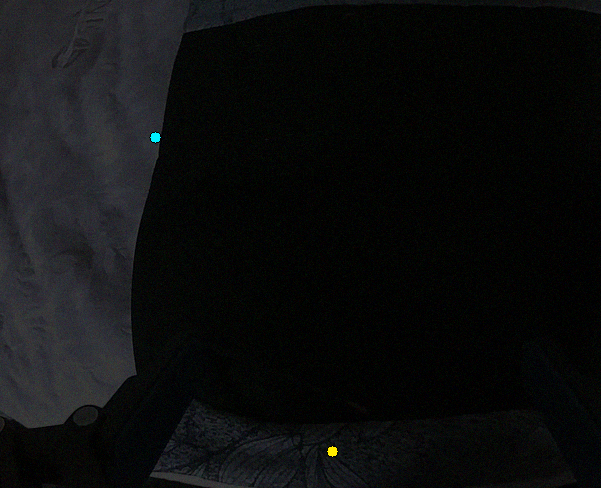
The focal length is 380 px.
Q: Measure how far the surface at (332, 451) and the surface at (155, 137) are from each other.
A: 9.8in
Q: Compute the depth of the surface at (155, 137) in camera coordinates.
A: 10.8in
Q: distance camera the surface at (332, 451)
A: 6.8in
